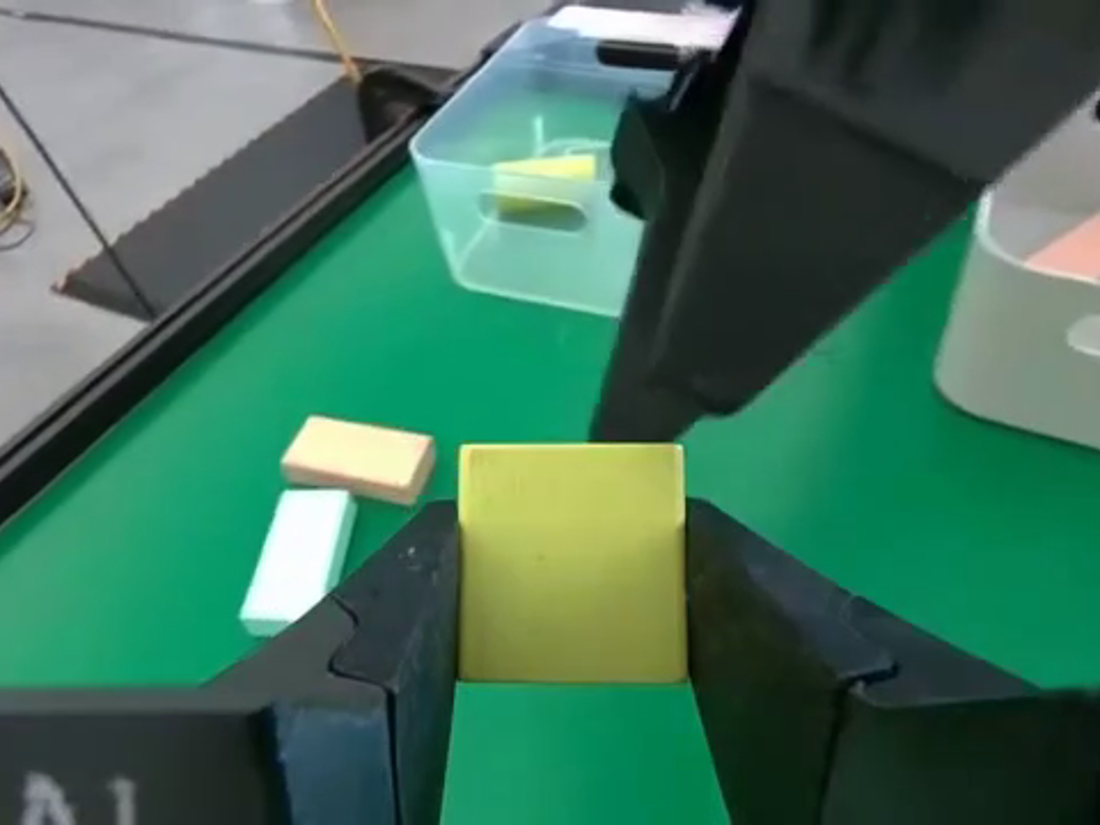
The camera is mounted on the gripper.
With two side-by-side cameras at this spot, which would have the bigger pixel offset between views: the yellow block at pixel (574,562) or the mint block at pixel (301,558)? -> the yellow block
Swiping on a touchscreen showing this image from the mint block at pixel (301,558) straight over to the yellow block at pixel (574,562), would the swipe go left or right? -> right
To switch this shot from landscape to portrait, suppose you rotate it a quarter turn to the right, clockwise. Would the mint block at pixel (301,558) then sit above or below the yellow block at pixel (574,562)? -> above
